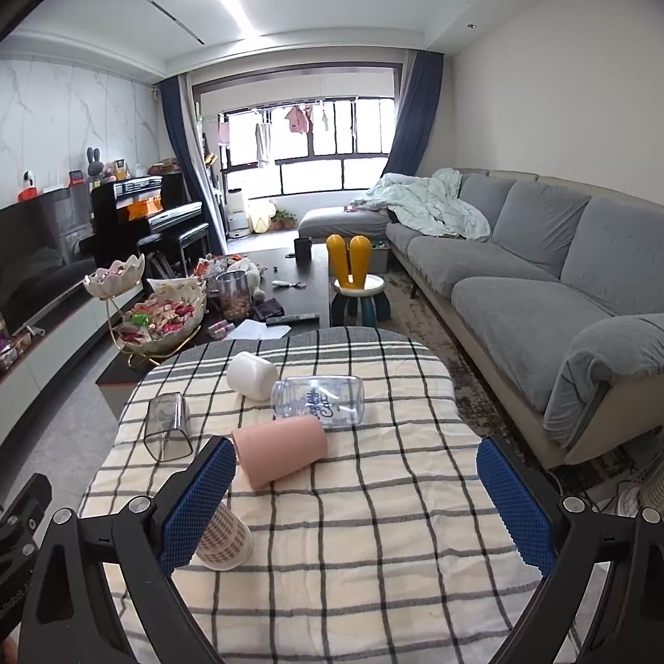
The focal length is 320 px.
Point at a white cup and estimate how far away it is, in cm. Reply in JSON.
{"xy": [250, 374], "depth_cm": 46.4}
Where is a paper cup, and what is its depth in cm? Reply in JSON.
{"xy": [224, 545], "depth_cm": 24.7}
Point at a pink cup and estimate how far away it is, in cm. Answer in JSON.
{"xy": [270, 450], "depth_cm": 33.5}
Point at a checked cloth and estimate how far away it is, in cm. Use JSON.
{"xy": [383, 554], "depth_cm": 27.9}
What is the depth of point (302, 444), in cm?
35.6
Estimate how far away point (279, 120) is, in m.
3.497
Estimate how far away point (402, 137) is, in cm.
280.2
